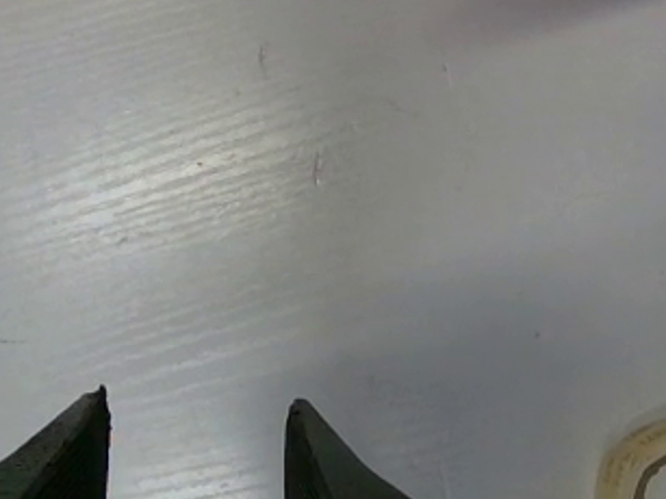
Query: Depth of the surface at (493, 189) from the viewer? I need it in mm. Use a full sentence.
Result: The surface at (493, 189) lies at roughly 278 millimeters from the camera.
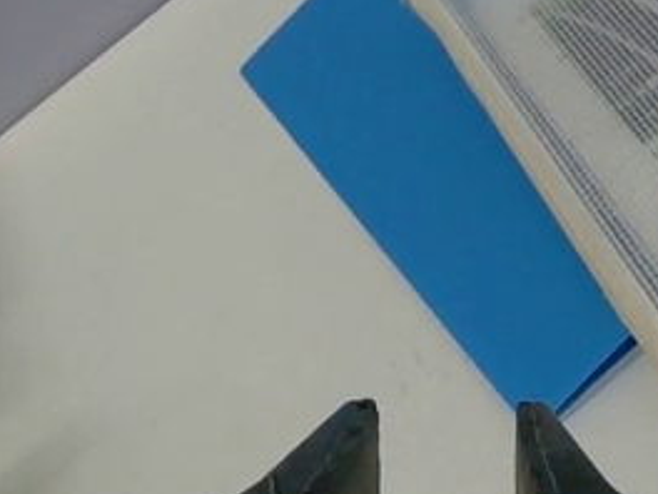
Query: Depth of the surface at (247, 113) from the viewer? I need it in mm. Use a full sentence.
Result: The surface at (247, 113) lies at roughly 546 millimeters from the camera.
